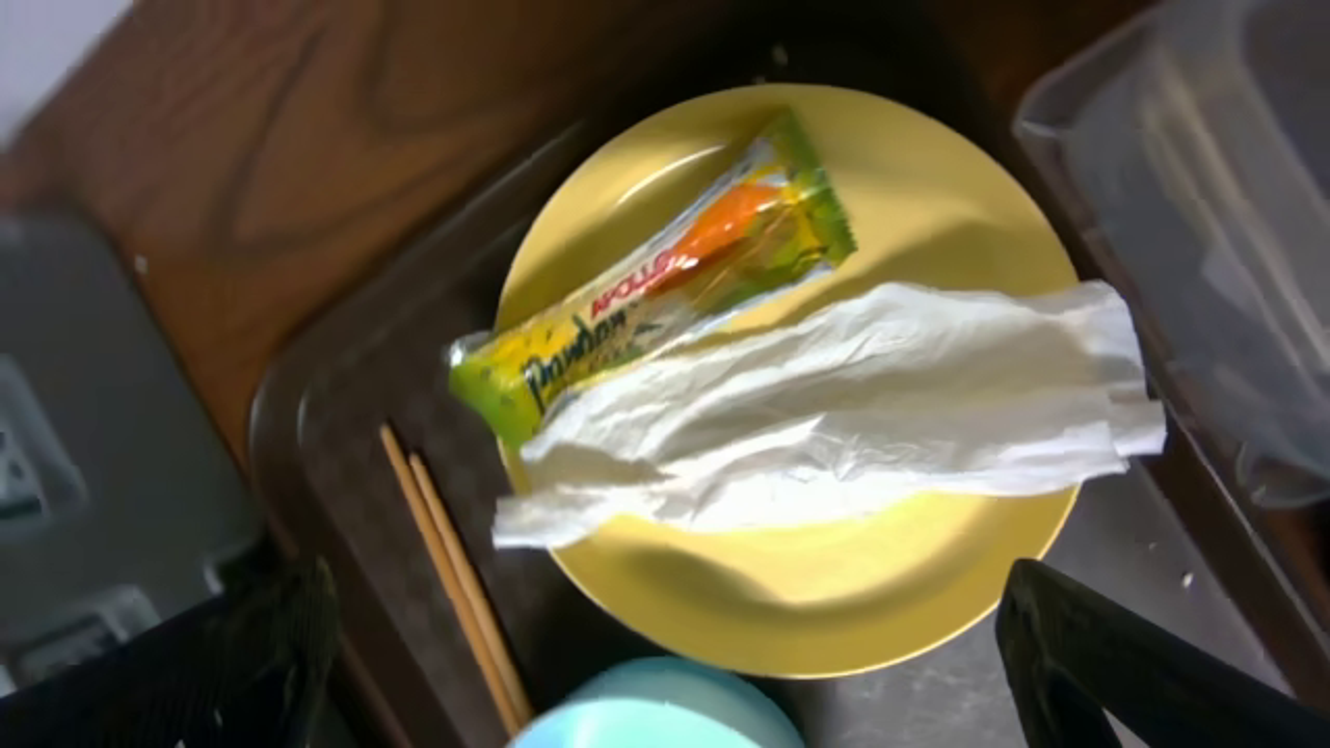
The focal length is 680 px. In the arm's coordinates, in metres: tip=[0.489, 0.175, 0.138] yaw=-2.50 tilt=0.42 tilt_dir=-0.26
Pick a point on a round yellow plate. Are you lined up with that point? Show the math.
Round yellow plate: pixel (832, 593)
Where the gripper would land: (764, 445)
Offset right in the image ≈ 0.022 m
Offset up in the image ≈ -0.055 m
Image right, in the arm's axes = (cos(yaw), sin(yaw)) = (cos(-2.50), sin(-2.50)) = (-0.801, -0.598)
Image up, in the arm's axes = (-sin(yaw), cos(yaw)) = (0.598, -0.801)
Move = offset right × image right + offset up × image up = 0.022 × (-0.801, -0.598) + (-0.055) × (0.598, -0.801) = (-0.051, 0.031) m
Goal = tip + move = (0.489, 0.175) + (-0.051, 0.031) = (0.438, 0.206) m
Distance to move = √((-0.051)² + 0.031²) = 0.060 m
Lined up (within 0.02 m)? 0.060 ≥ 0.02, so no
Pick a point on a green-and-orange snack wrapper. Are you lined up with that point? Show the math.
Green-and-orange snack wrapper: pixel (655, 294)
Where the gripper would land: (764, 445)
Offset right in the image ≈ -0.037 m
Offset up in the image ≈ 0.046 m
Image right, in the arm's axes = (cos(yaw), sin(yaw)) = (cos(-2.50), sin(-2.50)) = (-0.801, -0.598)
Image up, in the arm's axes = (-sin(yaw), cos(yaw)) = (0.598, -0.801)
Move = offset right × image right + offset up × image up = -0.037 × (-0.801, -0.598) + 0.046 × (0.598, -0.801) = (0.057, -0.015) m
Goal = tip + move = (0.489, 0.175) + (0.057, -0.015) = (0.546, 0.160) m
Distance to move = √(0.057² + (-0.015)²) = 0.059 m
Lined up (within 0.02 m)? 0.059 ≥ 0.02, so no
